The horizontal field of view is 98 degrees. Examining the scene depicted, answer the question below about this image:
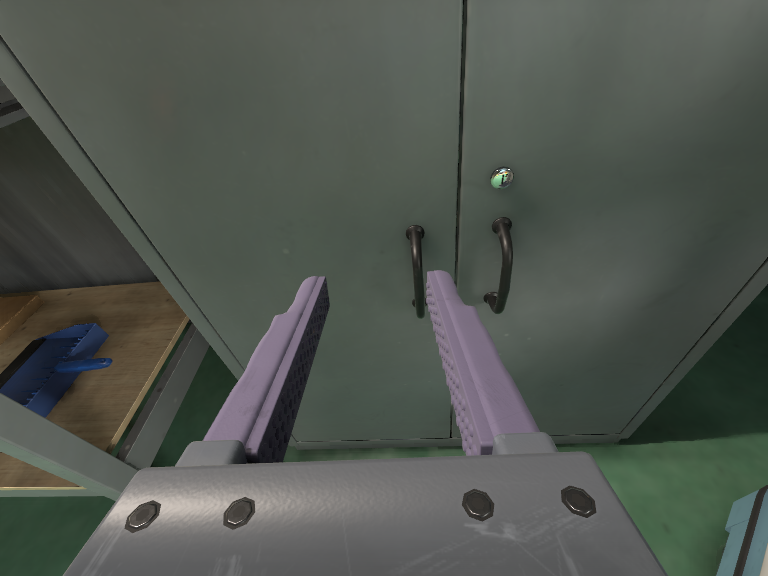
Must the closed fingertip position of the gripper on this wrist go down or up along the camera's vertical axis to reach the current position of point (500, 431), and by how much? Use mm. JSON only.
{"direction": "down", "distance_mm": 32}

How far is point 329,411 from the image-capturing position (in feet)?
2.185

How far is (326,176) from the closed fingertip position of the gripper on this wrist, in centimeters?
19.9

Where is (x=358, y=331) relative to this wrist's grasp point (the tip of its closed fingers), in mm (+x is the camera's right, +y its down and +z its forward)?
(-34, 63, 322)

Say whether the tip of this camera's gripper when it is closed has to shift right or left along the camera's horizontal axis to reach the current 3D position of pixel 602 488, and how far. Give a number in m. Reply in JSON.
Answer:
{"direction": "right", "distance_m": 0.038}

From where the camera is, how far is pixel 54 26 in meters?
0.251

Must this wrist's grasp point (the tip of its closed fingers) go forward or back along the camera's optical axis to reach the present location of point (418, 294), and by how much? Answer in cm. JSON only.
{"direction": "forward", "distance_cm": 20.2}

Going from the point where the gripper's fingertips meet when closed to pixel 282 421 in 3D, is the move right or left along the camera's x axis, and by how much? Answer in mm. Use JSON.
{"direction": "left", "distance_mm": 25}

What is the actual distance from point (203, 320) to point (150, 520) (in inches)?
19.07

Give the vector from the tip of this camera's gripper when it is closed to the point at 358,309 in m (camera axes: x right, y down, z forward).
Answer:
(-0.031, 0.029, 0.290)

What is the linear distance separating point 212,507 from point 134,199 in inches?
15.63

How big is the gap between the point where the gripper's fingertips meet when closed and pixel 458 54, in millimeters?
208

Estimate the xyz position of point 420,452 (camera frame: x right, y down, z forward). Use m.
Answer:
(0.085, 0.385, 0.788)

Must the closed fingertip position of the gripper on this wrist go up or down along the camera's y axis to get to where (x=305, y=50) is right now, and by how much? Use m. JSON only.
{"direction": "up", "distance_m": 0.182}

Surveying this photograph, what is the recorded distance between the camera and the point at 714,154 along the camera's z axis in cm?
30.3

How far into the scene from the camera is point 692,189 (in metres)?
0.327

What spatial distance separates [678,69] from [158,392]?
0.935 meters

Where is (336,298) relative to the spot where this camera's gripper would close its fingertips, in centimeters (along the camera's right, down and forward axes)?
(-5.9, 1.3, 27.6)

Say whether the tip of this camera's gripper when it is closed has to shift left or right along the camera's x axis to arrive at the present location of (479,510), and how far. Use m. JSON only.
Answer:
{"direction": "right", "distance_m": 0.018}

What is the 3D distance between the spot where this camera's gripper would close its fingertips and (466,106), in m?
0.203
